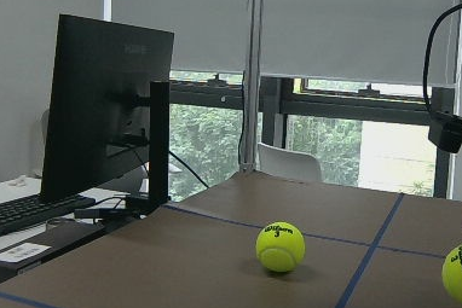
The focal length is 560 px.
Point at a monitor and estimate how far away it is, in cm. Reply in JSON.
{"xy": [108, 62], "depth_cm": 106.8}
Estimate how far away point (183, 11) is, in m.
2.745
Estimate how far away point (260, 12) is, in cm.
140.3
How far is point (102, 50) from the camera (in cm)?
103.8
